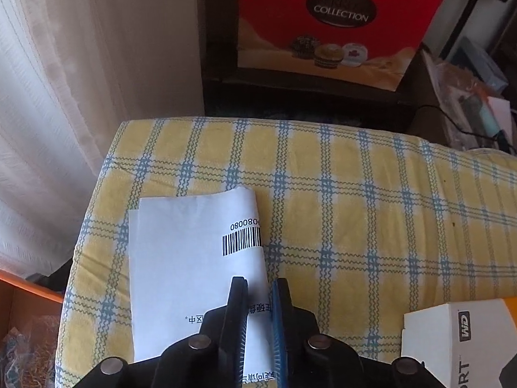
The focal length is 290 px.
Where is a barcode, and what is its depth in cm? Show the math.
Location: (249, 237)
Edges: (222, 245), (259, 234)
Apparent size = √((259 - 222)² + (245 - 234)²) = 39 px
Physical size ≈ 2.0 cm
Depth = focal length · physical size / apparent size = 290 · 2.0 / 39 = 14.9 cm
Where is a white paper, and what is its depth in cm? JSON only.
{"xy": [182, 272], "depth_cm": 14.2}
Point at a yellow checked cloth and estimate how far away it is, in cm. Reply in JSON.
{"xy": [377, 226], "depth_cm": 16.8}
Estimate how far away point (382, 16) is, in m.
0.354
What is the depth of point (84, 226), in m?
0.154
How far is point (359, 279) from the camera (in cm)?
15.3
